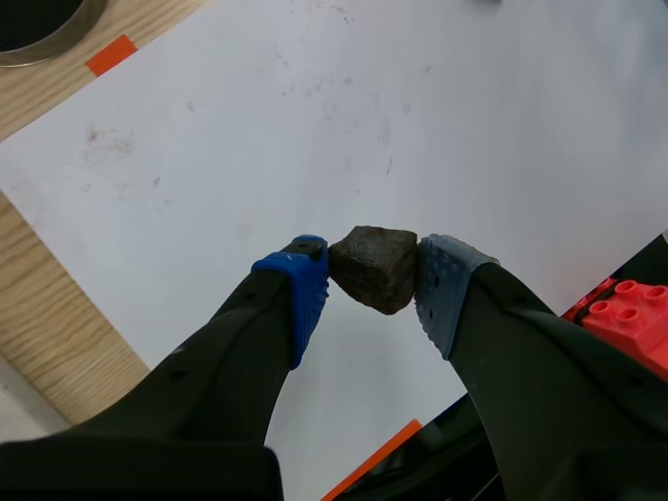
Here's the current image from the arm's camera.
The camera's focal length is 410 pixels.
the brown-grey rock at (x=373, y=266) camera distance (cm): 11.8
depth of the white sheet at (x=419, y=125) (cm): 18.7
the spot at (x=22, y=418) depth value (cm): 15.7
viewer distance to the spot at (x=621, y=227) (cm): 20.6
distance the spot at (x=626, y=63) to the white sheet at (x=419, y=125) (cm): 11.2
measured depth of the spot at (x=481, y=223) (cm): 19.5
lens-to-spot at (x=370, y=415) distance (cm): 19.2
